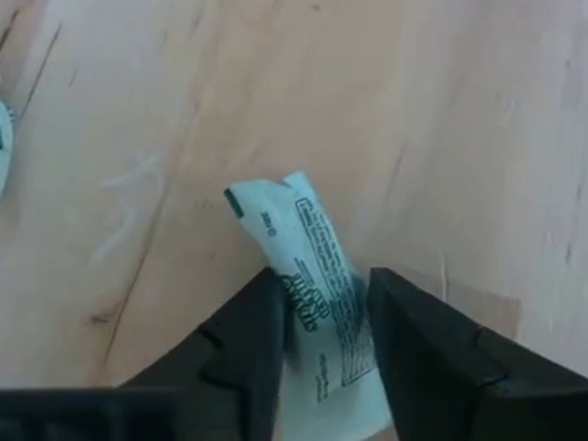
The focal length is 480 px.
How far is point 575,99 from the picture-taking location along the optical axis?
0.384 feet

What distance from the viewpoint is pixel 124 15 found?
0.120m

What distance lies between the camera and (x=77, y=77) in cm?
11.7

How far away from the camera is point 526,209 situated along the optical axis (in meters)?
0.113

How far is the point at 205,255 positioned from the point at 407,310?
0.164 feet

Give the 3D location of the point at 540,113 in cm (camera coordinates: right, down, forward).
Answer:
(6.0, -2.6, 11.7)

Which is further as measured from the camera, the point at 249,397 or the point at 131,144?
the point at 131,144

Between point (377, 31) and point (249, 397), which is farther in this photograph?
point (377, 31)

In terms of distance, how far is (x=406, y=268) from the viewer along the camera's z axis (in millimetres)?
111

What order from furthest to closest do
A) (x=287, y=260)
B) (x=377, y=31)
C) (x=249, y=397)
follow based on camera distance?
(x=377, y=31)
(x=287, y=260)
(x=249, y=397)

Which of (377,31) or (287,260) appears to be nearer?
(287,260)

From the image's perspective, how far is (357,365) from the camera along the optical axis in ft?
0.341

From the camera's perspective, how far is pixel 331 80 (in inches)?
4.63

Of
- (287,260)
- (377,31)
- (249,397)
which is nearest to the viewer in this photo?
(249,397)

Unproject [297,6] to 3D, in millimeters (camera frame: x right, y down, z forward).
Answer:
(1, -54, 120)

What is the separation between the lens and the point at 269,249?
0.099 metres

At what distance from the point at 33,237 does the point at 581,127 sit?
5.26 inches

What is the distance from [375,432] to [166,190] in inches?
2.82

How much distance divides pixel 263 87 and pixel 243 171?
0.071 feet

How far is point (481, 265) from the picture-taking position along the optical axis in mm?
111

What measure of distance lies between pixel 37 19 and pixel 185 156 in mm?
53

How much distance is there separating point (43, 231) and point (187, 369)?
67 millimetres

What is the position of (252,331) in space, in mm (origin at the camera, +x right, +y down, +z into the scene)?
(-7, 17, 75)
